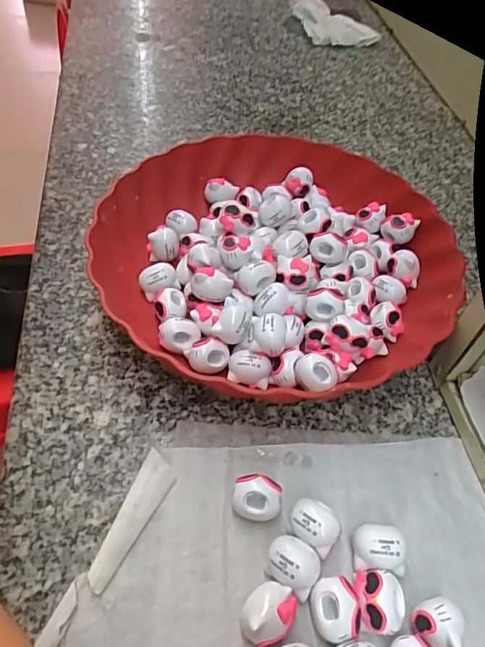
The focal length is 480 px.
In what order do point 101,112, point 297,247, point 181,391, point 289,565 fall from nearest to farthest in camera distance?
1. point 289,565
2. point 181,391
3. point 297,247
4. point 101,112

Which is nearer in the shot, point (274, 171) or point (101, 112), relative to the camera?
point (274, 171)

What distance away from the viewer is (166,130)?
19.71 inches

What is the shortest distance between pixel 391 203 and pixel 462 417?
0.174 meters

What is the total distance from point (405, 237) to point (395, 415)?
13.8cm

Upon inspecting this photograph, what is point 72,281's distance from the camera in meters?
0.353

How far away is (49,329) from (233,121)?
1.067ft

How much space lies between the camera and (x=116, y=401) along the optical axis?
293 mm

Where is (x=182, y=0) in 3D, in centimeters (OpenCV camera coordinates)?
(-9.3, -49.8, 74.6)

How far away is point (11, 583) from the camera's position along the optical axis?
0.228 metres

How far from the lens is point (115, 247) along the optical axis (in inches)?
13.44

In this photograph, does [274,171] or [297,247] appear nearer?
[297,247]

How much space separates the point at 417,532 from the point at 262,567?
85 mm

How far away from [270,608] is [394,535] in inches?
2.66

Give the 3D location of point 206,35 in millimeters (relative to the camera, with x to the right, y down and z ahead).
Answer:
(-50, -401, 674)

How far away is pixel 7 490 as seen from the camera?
25.5cm

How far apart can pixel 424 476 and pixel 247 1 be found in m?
0.762

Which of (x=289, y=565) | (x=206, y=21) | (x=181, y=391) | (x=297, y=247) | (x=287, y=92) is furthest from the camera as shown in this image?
(x=206, y=21)

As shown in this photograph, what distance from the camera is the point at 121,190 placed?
35.6 centimetres

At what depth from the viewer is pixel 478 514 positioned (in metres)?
0.261

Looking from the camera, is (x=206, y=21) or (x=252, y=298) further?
(x=206, y=21)

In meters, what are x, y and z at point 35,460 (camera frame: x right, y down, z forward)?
(-0.113, 0.075, 0.266)

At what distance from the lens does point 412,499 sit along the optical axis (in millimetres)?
266
